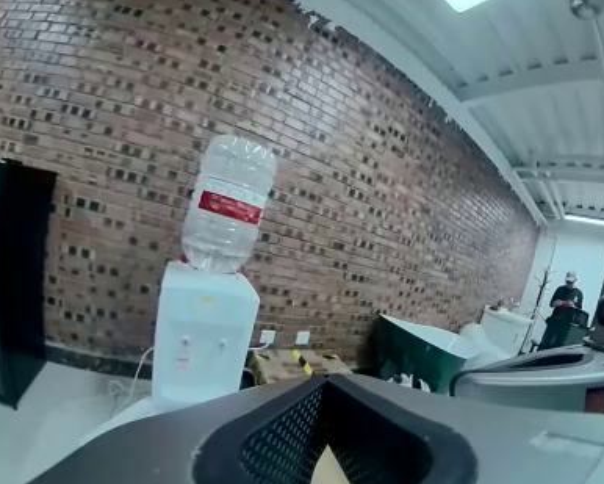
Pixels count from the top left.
Q: Camera distance of point <149, 242>?
[a] 1.06m [b] 1.71m
A: [a] 1.06m
Q: Camera distance of point <362, 195>?
[a] 1.49m [b] 0.68m
A: [a] 1.49m
Q: Camera distance of point <432, 205>?
[a] 1.78m [b] 1.02m
A: [a] 1.78m
Q: Camera distance of point <413, 334>?
[a] 2.77m [b] 1.27m
A: [b] 1.27m
Q: Camera distance of point <324, 138>?
[a] 0.24m [b] 0.75m [c] 1.32m [d] 0.42m
A: [c] 1.32m
Q: Camera distance of point <230, 132>?
[a] 1.66m [b] 1.12m
A: [b] 1.12m
Q: Straight-line distance, point <284, 176> to point <362, 195>?
[a] 0.35m [b] 0.22m [c] 0.54m [d] 0.83m
A: [c] 0.54m
Q: What's the z-distance of point <284, 176> from the camera?
[a] 2.51m [b] 1.27m [c] 1.78m
A: [b] 1.27m
